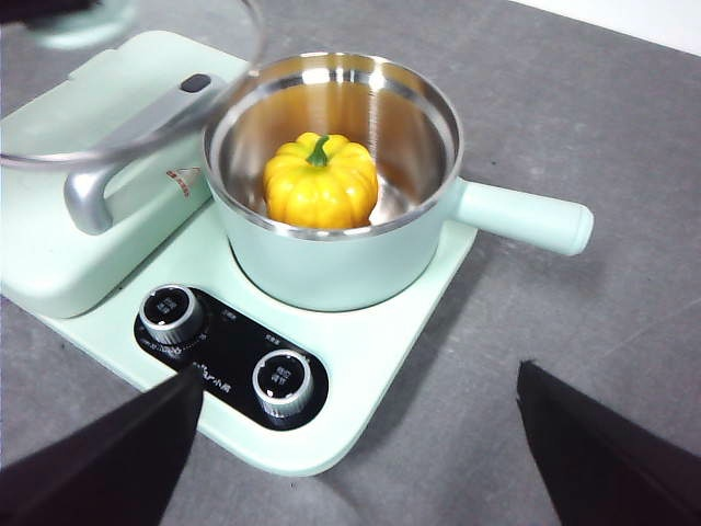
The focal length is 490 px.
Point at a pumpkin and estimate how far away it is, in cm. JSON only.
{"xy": [320, 181], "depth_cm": 32.2}
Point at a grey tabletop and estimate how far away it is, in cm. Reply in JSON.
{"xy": [613, 330], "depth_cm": 38.1}
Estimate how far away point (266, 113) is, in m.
0.337
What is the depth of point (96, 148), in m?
0.303
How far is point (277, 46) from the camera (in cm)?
58.6
